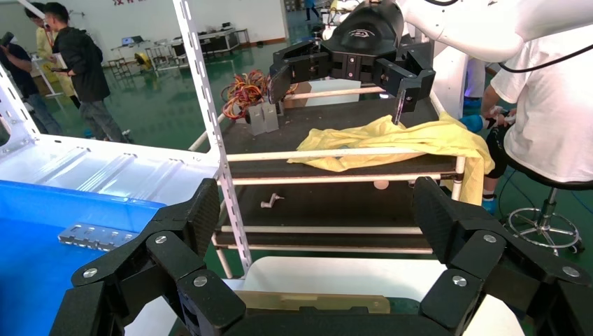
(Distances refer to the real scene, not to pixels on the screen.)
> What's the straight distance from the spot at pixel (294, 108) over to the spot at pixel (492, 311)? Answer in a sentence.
From the spot at pixel (294, 108) to the spot at pixel (492, 311) it is 133.8 cm.
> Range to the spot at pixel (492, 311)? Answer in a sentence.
The camera sees the spot at pixel (492, 311) at a depth of 71.0 cm.
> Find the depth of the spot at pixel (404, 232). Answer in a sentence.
The camera is separated from the spot at pixel (404, 232) by 144.4 cm.
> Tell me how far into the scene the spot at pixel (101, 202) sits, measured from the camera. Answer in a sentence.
Along the camera's viewing axis, the spot at pixel (101, 202) is 46.5 cm out.
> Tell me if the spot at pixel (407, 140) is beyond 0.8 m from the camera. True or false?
true
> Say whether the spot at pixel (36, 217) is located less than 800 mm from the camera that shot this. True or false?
true
